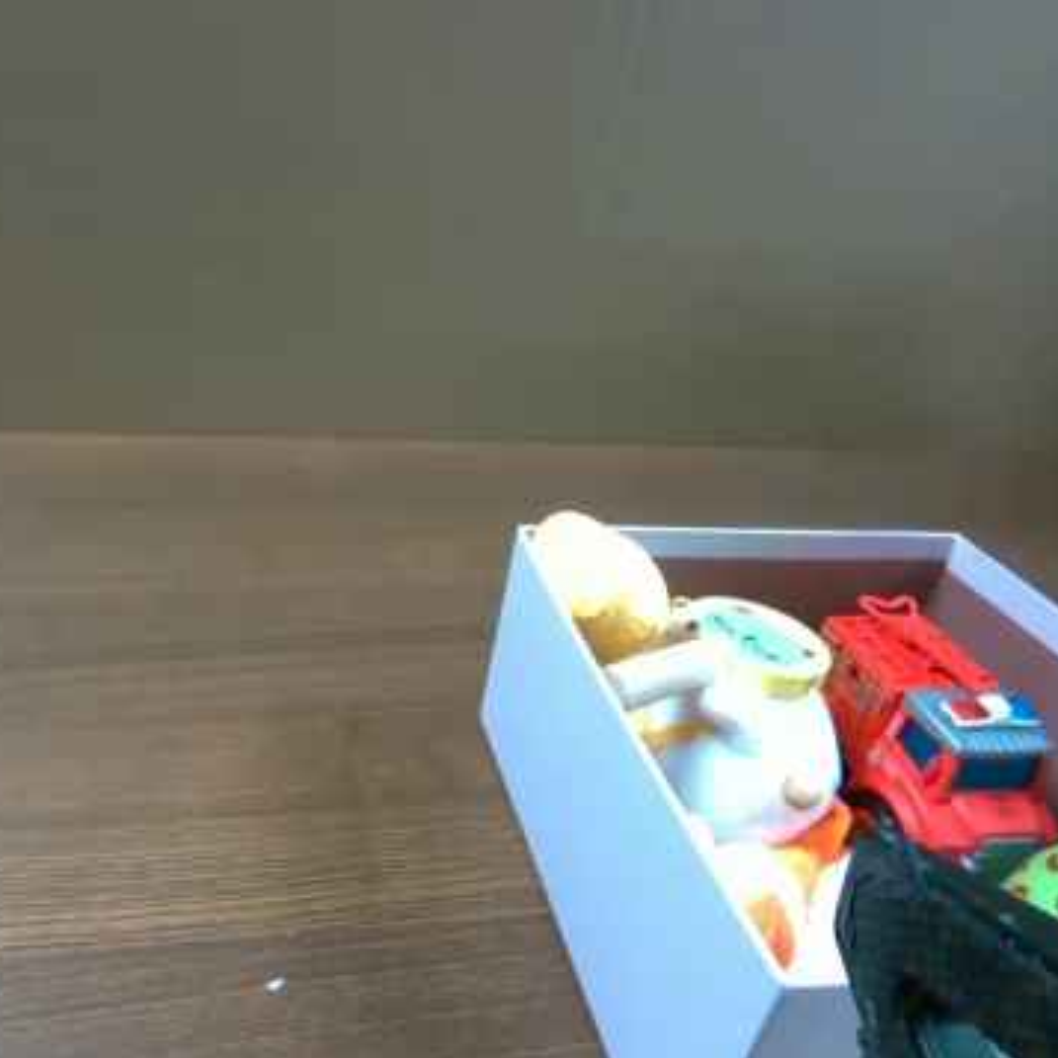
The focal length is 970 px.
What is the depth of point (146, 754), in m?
0.36
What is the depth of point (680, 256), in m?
0.61
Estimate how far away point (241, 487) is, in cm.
55.4
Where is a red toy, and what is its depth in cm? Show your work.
Pixel: (946, 742)
Edge pixels: (861, 822), (991, 676)
Apparent span = √((991 − 861)² + (822 − 676)²) = 195 px
True span ≈ 6.6 cm
Depth = focal length × true span ÷ apparent span = 970 × 6.6 ÷ 195 = 32.8 cm
